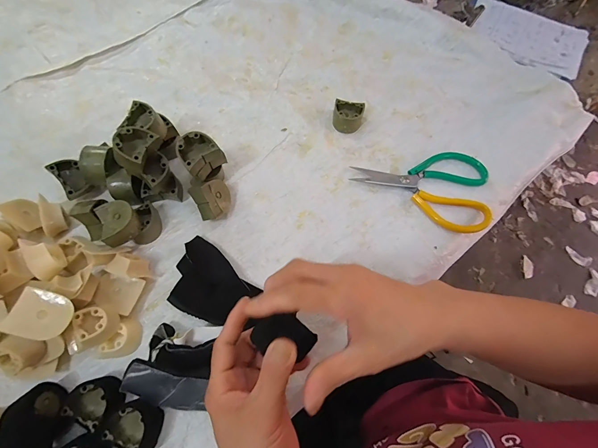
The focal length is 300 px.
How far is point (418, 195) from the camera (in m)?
0.42
